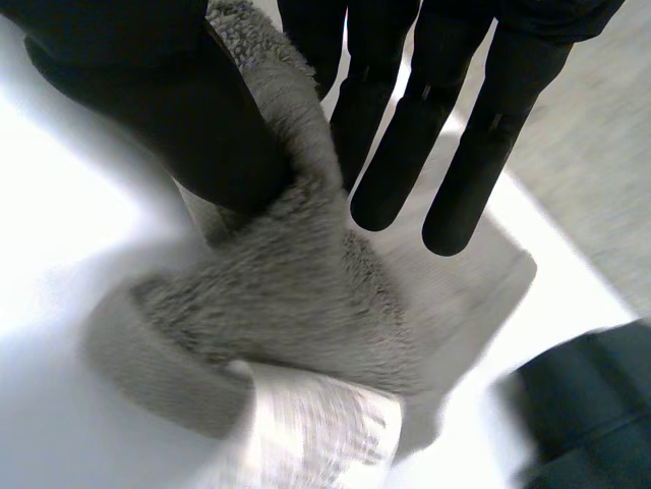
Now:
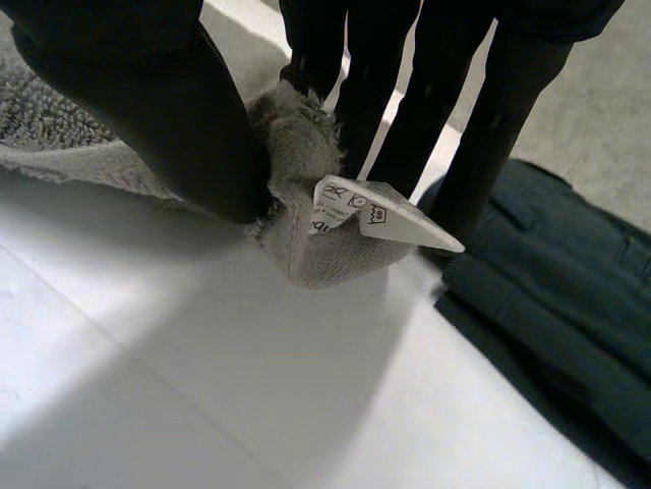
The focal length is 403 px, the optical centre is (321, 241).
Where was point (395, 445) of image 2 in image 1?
out of view
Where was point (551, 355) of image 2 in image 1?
out of view
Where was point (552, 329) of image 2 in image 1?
out of view
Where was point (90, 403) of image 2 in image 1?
out of view
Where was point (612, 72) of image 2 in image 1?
out of view
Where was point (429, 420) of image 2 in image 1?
out of view
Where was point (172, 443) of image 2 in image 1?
out of view
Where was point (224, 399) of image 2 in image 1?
out of view
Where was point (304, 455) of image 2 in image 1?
out of view
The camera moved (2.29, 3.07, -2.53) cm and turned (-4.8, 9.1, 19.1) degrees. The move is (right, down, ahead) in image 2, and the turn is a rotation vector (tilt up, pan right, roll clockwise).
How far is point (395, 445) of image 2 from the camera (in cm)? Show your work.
In image 1: out of view, so can't triangulate
Estimated depth ≈ 14.8 cm
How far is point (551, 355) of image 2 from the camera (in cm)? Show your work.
In image 1: out of view, so can't triangulate
Estimated depth ≈ 18.0 cm
